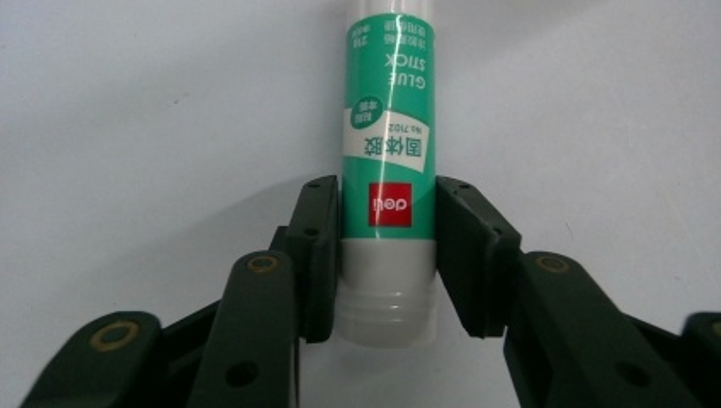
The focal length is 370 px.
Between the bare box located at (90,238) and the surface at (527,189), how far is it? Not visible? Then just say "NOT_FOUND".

NOT_FOUND

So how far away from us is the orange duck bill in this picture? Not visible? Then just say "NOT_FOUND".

NOT_FOUND

How far off is the green glue stick from whoever took this picture? Not visible? Then just say "NOT_FOUND".

~9 centimetres

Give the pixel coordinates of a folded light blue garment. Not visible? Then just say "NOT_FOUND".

NOT_FOUND

Could you check if the surface at (148,131) is closer to the camera than 8 centimetres? Reply YES or NO.

NO

